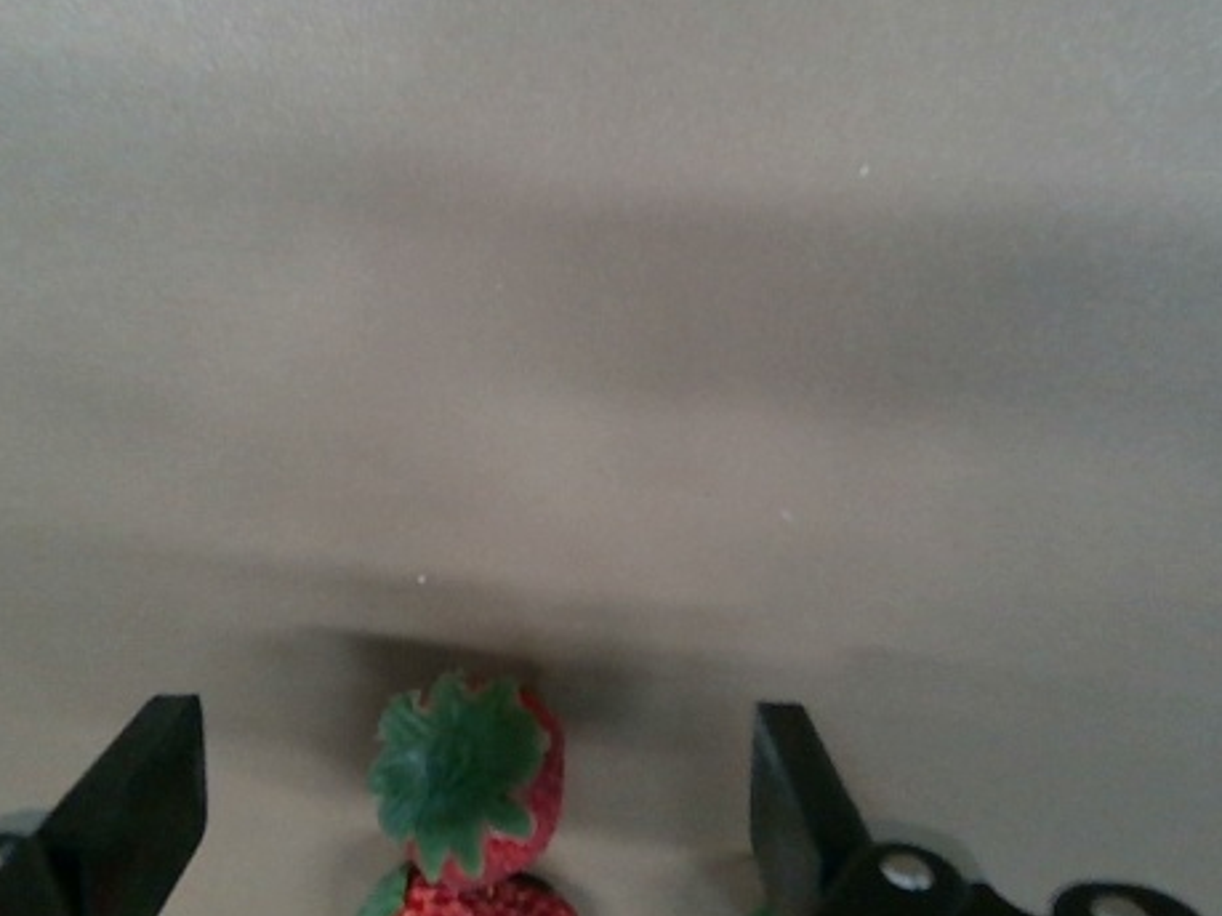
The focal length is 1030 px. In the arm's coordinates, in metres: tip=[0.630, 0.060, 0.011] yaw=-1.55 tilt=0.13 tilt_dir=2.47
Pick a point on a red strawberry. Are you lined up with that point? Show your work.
Red strawberry: pixel (469, 776)
Where the gripper would land: (487, 730)
Error right in the image ≈ -0.002 m
Error up in the image ≈ -0.005 m
Image right, in the arm's axes = (cos(yaw), sin(yaw)) = (cos(-1.55), sin(-1.55)) = (0.021, -1.000)
Image up, in the arm's axes = (-sin(yaw), cos(yaw)) = (1.000, 0.021)
Move = error right × image right + error up × image up = -0.002 × (0.021, -1.000) + (-0.005) × (1.000, 0.021) = (-0.005, 0.002) m
New position = tip + move = (0.630, 0.060) + (-0.005, 0.002) = (0.625, 0.062) m
Distance to move = √((-0.005)² + 0.002²) = 0.005 m
Lined up (within 0.02 m)? 0.005 < 0.02, so yes
